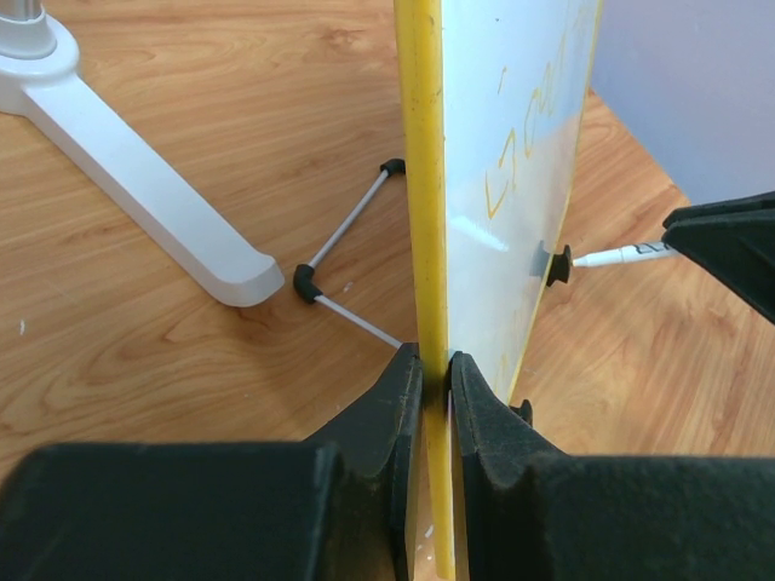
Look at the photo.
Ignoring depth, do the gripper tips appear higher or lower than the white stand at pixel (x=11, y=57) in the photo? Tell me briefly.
The gripper tips are lower in the photo.
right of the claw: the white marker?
Yes
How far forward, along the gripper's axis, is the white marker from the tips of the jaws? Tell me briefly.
Roughly 126 mm.
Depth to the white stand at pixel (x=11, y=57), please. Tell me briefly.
Close to 259 mm.
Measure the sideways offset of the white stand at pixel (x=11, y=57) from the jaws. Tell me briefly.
Roughly 217 mm to the left for the white stand at pixel (x=11, y=57).
